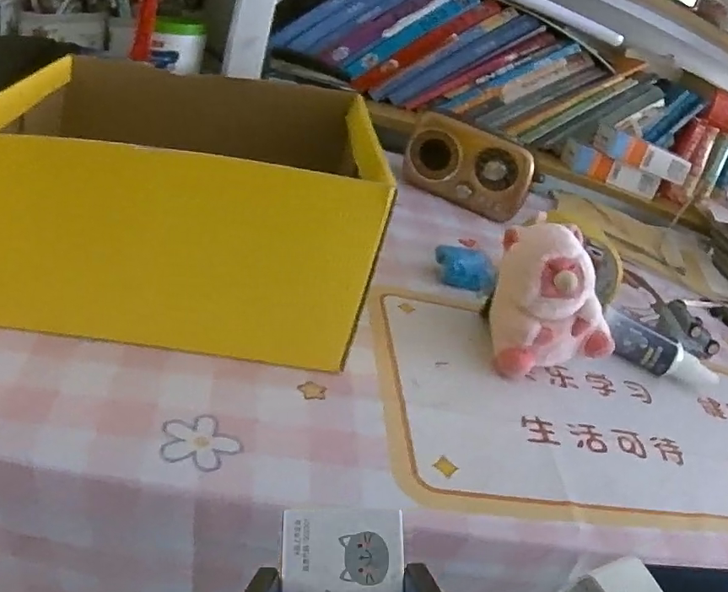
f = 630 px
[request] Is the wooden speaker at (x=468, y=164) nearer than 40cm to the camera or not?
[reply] no
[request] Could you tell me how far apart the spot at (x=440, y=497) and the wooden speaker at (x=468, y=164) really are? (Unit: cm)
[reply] approximately 43.1cm
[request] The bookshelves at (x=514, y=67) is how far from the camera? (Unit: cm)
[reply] approximately 82.4cm
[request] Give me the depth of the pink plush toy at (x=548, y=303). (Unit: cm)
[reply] approximately 37.7cm
